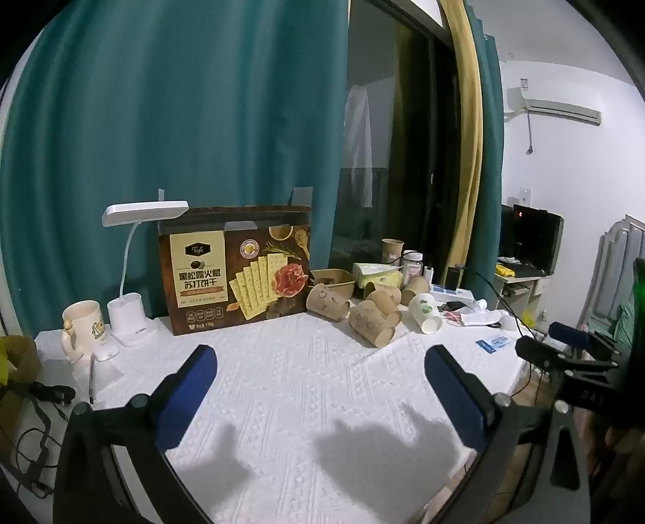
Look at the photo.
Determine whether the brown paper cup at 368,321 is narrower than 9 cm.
Yes

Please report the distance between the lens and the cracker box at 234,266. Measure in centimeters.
49 cm

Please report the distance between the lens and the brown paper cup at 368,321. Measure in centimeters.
49 cm

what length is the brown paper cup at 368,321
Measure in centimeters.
11 cm

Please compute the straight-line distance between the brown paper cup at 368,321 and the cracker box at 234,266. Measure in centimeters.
30 cm

